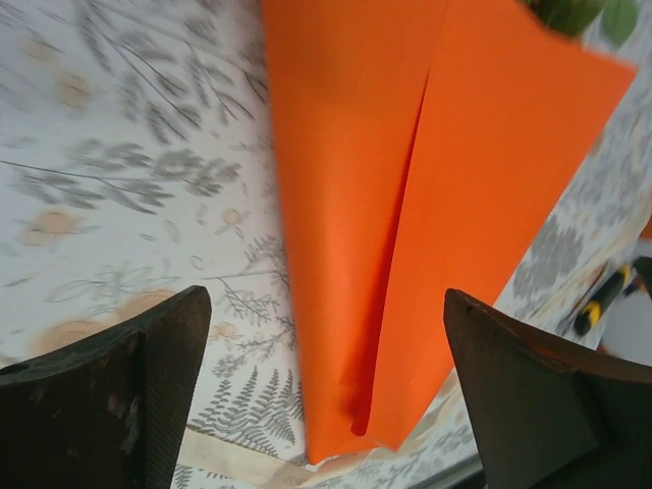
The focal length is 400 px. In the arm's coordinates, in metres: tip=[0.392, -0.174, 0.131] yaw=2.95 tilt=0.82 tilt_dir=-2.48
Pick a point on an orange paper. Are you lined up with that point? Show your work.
Orange paper: pixel (435, 122)
Spot straight below the gripper: (219, 233)
Gap right in the picture ≈ 0.117 m
Gap up in the picture ≈ 0.063 m
Picture right, in the arm's axes = (cos(yaw), sin(yaw)) = (cos(2.95), sin(2.95)) = (-0.982, 0.190)
Picture up, in the arm's axes = (-sin(yaw), cos(yaw)) = (-0.190, -0.982)
Move = gap right × picture right + gap up × picture up = 0.117 × (-0.982, 0.190) + 0.063 × (-0.190, -0.982) = (-0.127, -0.040) m
Target = tip + move = (0.392, -0.174) + (-0.127, -0.040) = (0.265, -0.214) m
Distance to move = √((-0.127)² + (-0.040)²) = 0.133 m
Lined up (within 0.02 m)? 0.133 ≥ 0.02, so no
